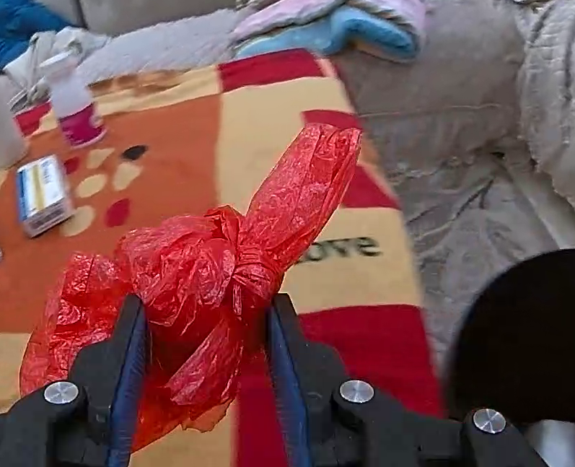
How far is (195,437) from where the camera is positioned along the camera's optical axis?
18.1 cm

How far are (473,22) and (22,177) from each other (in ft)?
3.558

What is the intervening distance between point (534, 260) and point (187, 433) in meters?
0.227

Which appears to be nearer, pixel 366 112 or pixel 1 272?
pixel 1 272

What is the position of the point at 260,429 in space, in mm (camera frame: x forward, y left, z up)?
(183, 9, -86)

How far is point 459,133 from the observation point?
1100 millimetres

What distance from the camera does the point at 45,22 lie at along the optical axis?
1471 mm

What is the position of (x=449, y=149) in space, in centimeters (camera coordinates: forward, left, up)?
(113.1, -44.3, 21.2)

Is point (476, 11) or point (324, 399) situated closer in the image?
point (324, 399)

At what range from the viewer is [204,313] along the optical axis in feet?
0.357

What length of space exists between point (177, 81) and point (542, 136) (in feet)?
2.895

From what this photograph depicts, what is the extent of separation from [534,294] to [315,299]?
151 mm

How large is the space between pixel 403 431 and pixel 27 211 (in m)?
0.356

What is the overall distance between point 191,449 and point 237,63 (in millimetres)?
518

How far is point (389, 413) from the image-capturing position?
2.94 inches

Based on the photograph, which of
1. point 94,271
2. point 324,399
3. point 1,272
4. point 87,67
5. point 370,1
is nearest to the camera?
point 324,399

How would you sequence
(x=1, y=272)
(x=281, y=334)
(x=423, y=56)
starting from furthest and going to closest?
1. (x=423, y=56)
2. (x=1, y=272)
3. (x=281, y=334)

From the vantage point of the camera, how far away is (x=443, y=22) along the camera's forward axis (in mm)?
978

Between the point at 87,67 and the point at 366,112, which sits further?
the point at 87,67

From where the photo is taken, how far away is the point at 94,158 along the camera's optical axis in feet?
1.384

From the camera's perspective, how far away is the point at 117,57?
116.6cm

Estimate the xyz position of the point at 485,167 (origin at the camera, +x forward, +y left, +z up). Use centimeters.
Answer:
(115.5, -56.4, 16.8)

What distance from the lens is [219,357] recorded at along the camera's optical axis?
106 mm
